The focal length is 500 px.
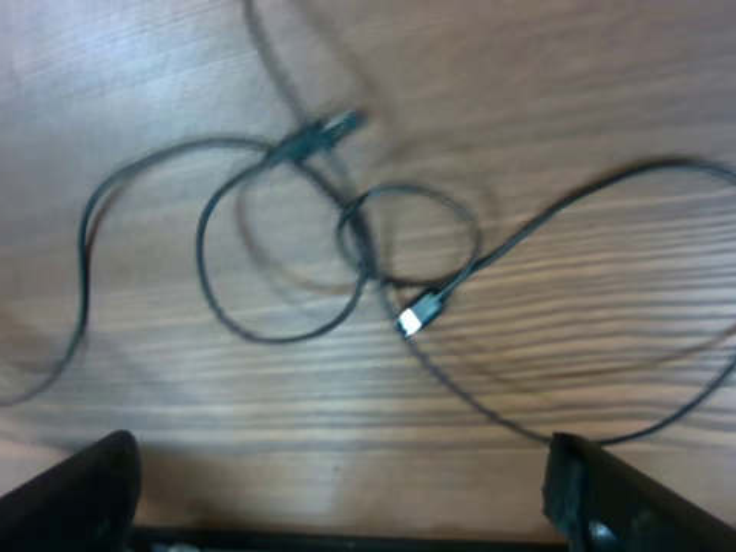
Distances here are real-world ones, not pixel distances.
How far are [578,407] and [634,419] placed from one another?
2.9 centimetres

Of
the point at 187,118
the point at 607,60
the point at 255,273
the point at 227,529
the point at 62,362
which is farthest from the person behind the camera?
the point at 227,529

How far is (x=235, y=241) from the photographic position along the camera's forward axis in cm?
27.9

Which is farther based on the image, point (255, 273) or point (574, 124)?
point (255, 273)

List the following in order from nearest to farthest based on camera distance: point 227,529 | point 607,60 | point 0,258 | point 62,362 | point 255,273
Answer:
point 607,60, point 255,273, point 0,258, point 62,362, point 227,529

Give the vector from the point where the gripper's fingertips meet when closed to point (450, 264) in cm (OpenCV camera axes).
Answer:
(4.6, -4.1, 16.3)

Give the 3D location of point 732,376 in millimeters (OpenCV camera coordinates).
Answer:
(182, 50, 253)

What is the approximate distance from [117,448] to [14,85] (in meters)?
0.271

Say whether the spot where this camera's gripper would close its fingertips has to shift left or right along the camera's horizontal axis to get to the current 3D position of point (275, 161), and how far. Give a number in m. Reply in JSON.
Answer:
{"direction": "left", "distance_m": 0.044}

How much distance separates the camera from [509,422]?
0.295 metres

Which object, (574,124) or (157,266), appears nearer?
(574,124)

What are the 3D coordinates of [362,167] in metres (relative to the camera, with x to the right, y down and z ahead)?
(-0.003, -0.053, 0.244)

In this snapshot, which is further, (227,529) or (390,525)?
(227,529)

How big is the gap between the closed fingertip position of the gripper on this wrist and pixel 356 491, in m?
0.281

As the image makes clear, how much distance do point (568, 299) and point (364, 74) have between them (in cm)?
14.8

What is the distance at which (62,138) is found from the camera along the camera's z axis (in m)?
0.272

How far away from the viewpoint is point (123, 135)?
263mm

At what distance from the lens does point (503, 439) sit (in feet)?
0.988

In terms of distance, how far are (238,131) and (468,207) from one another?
0.398 ft

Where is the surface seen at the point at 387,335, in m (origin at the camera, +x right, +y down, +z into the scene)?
(0.011, 0.034, 0.285)

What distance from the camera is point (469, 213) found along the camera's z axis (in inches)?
9.58

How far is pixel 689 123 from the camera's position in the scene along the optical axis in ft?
0.680

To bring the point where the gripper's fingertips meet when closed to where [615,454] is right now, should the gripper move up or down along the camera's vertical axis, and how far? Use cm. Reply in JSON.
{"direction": "down", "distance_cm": 6.8}

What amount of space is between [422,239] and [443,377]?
87 mm

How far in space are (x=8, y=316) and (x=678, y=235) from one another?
42.0 cm

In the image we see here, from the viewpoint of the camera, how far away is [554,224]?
0.778 feet

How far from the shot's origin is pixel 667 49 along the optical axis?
0.197 meters
